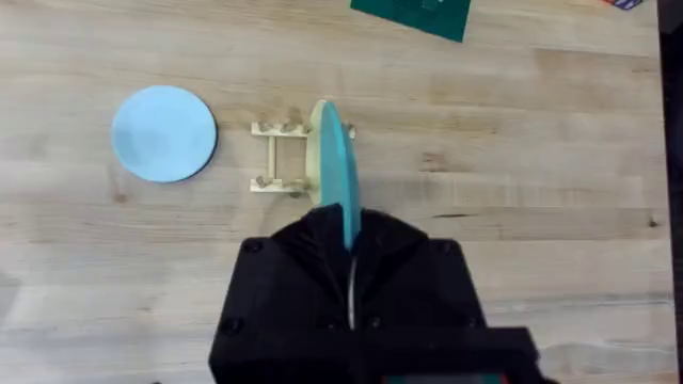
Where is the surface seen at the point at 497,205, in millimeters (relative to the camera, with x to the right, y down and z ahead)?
(206, 26, 531)

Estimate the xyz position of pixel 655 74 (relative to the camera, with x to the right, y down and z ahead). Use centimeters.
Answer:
(47.0, -17.1, 59.2)

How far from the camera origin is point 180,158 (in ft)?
1.504

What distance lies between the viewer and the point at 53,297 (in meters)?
0.431

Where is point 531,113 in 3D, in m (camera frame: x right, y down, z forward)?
(0.262, -0.103, 0.550)

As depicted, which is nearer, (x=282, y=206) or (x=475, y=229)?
(x=282, y=206)

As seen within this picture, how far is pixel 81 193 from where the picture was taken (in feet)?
1.455

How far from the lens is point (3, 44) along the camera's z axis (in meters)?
0.442

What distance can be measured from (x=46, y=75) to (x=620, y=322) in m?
0.805

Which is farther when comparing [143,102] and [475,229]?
[475,229]

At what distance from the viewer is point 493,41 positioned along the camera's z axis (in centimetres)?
54.8

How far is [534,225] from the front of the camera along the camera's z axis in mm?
538

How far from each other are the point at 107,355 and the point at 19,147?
25.3 cm

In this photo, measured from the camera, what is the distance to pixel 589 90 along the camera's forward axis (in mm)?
570

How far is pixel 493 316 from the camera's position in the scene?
519mm

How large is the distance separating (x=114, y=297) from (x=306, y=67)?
354mm

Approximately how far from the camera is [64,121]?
0.446 m

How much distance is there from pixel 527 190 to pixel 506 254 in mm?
94

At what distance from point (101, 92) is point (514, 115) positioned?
529mm

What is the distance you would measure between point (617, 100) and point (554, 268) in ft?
0.881
